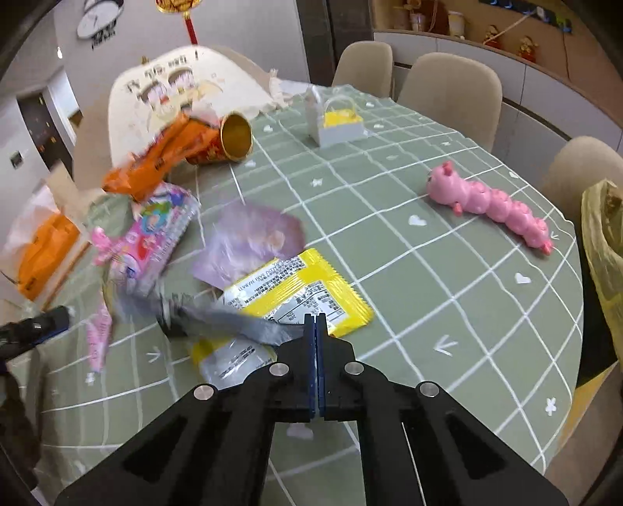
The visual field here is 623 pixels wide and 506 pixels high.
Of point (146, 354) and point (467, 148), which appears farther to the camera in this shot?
point (467, 148)

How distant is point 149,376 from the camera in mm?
137

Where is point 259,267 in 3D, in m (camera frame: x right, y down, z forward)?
(-0.038, 0.004, 0.172)

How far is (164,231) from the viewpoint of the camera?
0.19 metres

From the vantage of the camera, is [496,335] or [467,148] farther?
[467,148]

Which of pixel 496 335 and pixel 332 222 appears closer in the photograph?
pixel 496 335

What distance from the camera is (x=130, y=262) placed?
0.18 metres

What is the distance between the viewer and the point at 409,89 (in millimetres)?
707

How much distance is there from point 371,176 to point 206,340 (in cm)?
21.3

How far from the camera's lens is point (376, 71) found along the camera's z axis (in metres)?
0.87

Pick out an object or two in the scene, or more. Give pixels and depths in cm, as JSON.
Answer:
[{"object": "counter", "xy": [448, 272], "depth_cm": 15.8}, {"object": "pink caterpillar toy", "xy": [491, 202], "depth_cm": 16.9}, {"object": "grey wrapper strip", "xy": [234, 325], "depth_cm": 13.7}, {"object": "pink candy wrapper", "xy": [156, 233], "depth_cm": 19.0}, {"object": "yellow snack packet", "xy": [300, 296], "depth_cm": 15.6}]

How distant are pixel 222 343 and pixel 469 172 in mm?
304

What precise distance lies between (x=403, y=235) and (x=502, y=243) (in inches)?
3.82

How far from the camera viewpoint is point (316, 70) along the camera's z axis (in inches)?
57.75

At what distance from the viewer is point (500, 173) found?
225 millimetres

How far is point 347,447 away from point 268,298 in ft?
0.35

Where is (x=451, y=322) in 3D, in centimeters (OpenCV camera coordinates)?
(9.1, 4.0, 13.6)

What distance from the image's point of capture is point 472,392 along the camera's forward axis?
0.11 m
